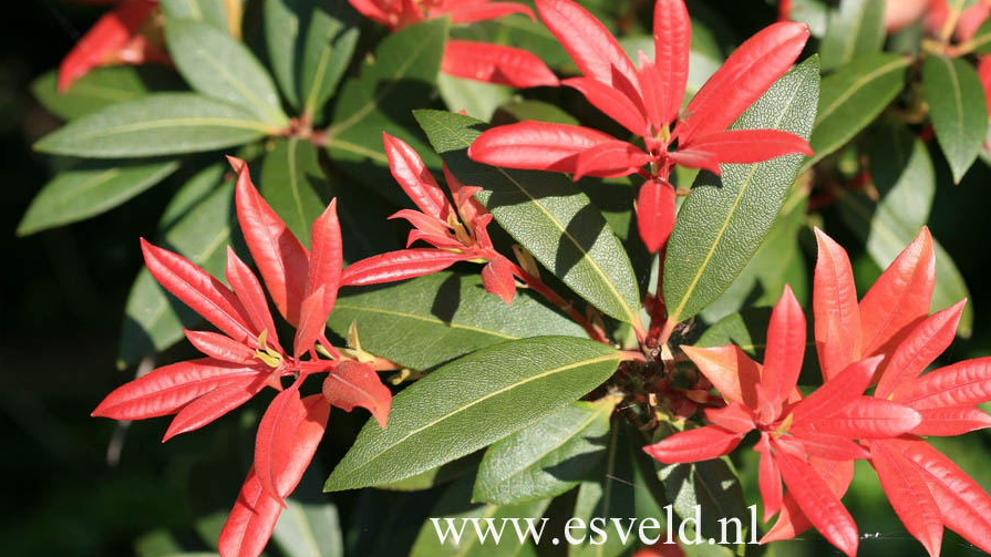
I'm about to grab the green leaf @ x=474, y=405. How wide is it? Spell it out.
Twenty-six millimetres.
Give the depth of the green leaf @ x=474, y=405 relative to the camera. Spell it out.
Three hundred ninety-nine millimetres.
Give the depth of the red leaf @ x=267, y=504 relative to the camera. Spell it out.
Four hundred millimetres.
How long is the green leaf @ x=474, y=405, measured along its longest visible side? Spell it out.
Ninety millimetres.
